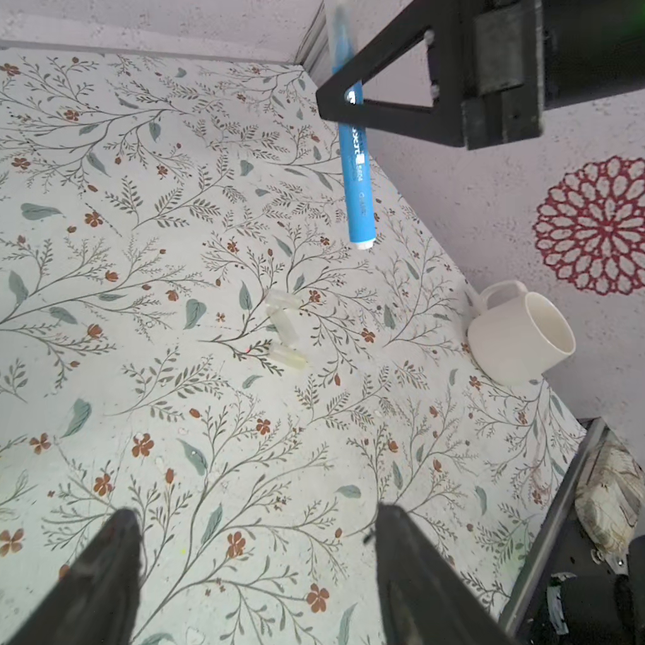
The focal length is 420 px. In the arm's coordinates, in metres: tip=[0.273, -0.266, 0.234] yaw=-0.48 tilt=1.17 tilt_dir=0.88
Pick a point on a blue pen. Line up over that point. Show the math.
Blue pen: pixel (356, 176)
Where the gripper would land: (107, 595)
Gap right in the picture ≈ 0.059 m
Gap up in the picture ≈ 0.165 m
Picture right, in the arm's axes = (cos(yaw), sin(yaw)) = (cos(-0.48), sin(-0.48)) = (0.887, -0.462)
Picture up, in the arm's axes = (-sin(yaw), cos(yaw)) = (0.462, 0.887)
Move = gap right × picture right + gap up × picture up = 0.059 × (0.887, -0.462) + 0.165 × (0.462, 0.887) = (0.129, 0.119) m
New position = tip + move = (0.273, -0.266) + (0.129, 0.119) = (0.402, -0.147) m
Length of the move = √(0.129² + 0.119²) = 0.176 m
Lined up before the move (within 0.02 m)? 0.176 ≥ 0.02, so no
